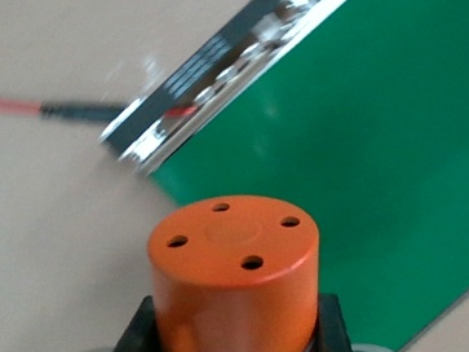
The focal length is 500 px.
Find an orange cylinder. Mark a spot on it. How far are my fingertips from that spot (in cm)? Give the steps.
Where the fingertips would meet: at (241, 322), depth ≈ 16.4 cm
Orange cylinder: at (233, 256), depth ≈ 12.6 cm
Forward = object depth − fingertip depth = 12.6 − 16.4 = -3.8 cm
Right of the fingertips ≈ 0.0 cm
Down from the fingertips ≈ -3.1 cm
Distance = √(forward² + right² + down²) = √((-3.8)² + 0.0² + (-3.1)²) = 4.9 cm
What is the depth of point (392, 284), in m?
0.24
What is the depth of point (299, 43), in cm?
21.7
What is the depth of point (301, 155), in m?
0.23
